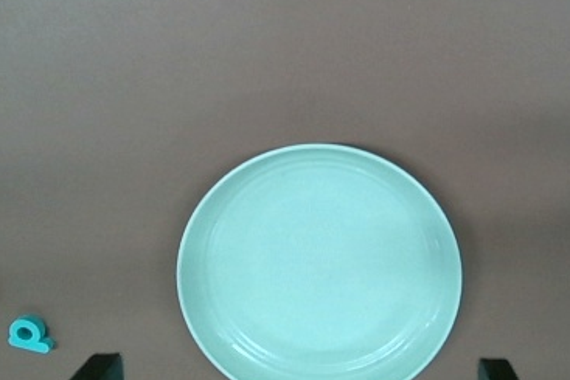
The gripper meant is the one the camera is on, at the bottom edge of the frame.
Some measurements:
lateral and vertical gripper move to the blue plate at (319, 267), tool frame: Left 0.6 cm, down 5.5 cm.
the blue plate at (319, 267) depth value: 43.8 cm.
